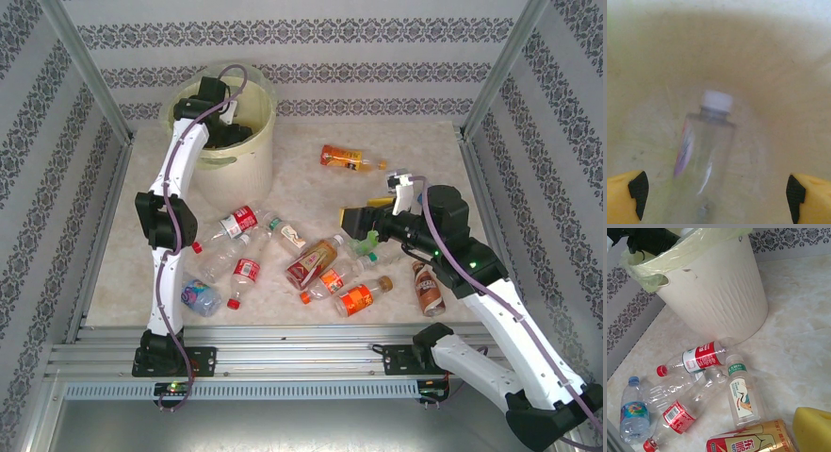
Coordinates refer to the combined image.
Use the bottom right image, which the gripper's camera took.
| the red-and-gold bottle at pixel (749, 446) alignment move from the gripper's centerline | right by 9 cm, down by 21 cm |
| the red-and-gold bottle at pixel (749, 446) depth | 30 cm |
